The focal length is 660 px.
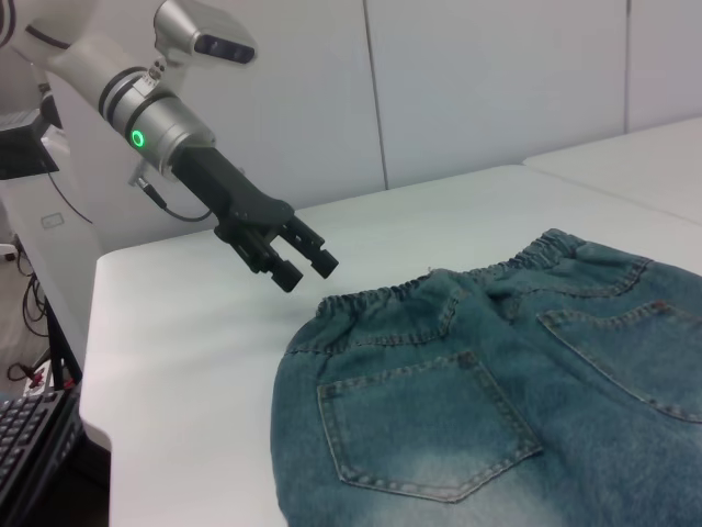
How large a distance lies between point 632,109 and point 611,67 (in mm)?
78

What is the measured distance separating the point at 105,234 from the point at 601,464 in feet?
2.291

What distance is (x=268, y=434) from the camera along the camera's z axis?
439 mm

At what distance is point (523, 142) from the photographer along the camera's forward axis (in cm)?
96.3

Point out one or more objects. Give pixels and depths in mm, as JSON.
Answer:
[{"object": "white panel wall", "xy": [495, 88], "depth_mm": 913}]

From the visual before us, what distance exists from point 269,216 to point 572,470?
28.7cm

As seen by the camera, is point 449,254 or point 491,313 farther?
point 449,254

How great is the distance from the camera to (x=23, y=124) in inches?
59.62

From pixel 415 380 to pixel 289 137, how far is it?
484 millimetres

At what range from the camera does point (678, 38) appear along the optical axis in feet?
3.173

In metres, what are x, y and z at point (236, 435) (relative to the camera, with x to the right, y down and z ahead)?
(-0.081, 0.113, 0.442)

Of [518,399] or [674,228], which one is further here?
[674,228]

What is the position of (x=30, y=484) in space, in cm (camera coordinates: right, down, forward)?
(-35.0, 23.5, 71.7)

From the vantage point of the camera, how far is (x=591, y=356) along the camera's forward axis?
0.452 meters

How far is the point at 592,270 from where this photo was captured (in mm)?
575

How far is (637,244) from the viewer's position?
628 mm

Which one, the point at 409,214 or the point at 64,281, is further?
the point at 64,281

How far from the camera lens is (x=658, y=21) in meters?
0.947
